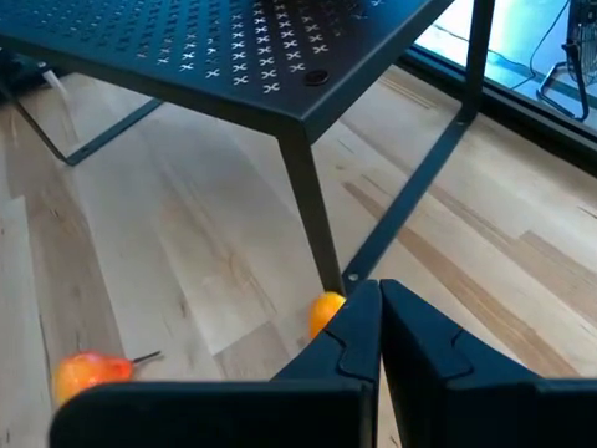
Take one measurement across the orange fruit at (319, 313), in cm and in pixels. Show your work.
True size ≈ 2.2 cm
Edges: (309, 326), (336, 293)
Size in pixels = √((336 - 309)² + (326 - 293)²) = 43 px
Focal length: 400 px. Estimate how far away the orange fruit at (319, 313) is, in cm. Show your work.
Depth = focal length × true size / size in pixels = 400 × 2.2 / 43 = 20.5 cm
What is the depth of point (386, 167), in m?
0.317
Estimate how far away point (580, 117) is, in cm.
158.2
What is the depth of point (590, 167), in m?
0.282
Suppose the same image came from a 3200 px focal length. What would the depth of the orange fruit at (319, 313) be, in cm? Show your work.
Depth = focal length × true size / size in pixels = 3200 × 2.2 / 43 = 163.7 cm
